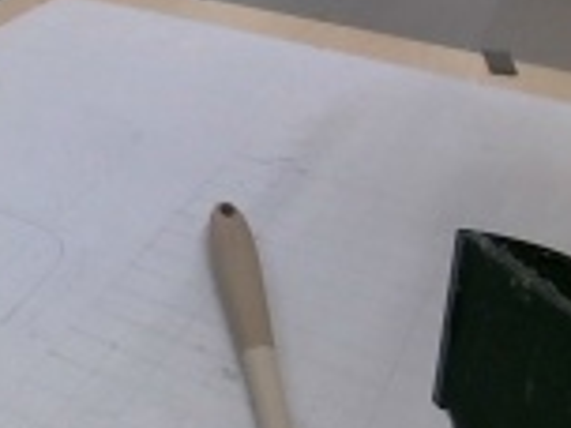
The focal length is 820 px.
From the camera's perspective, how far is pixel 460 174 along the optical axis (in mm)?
559

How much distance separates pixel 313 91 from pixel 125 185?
19.3 cm

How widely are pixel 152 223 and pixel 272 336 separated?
114 millimetres

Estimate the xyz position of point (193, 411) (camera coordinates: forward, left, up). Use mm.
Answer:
(357, 41, -87)

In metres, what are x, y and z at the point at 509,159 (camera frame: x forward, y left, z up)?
(0.583, -0.140, 0.035)

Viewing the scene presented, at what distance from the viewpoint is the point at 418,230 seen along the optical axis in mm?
499

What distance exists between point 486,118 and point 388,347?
26.9cm

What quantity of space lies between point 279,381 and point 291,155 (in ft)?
0.69

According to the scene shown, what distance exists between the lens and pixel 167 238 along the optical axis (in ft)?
1.50

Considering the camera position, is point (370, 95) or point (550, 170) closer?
point (550, 170)

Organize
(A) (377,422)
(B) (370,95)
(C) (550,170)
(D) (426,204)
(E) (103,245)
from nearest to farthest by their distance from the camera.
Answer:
(A) (377,422) < (E) (103,245) < (D) (426,204) < (C) (550,170) < (B) (370,95)

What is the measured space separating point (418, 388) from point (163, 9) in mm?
484

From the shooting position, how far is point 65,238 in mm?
445

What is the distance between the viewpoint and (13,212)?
0.46 metres

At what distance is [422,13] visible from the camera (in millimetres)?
2668

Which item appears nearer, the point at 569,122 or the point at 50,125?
the point at 50,125

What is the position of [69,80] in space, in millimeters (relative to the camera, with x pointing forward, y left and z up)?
(608, 164, 103)

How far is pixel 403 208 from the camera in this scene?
517mm

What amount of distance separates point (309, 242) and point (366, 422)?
0.13m

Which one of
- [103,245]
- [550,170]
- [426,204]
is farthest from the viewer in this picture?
[550,170]

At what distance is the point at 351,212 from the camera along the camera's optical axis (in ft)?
1.66

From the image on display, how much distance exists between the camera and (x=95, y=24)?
704 millimetres
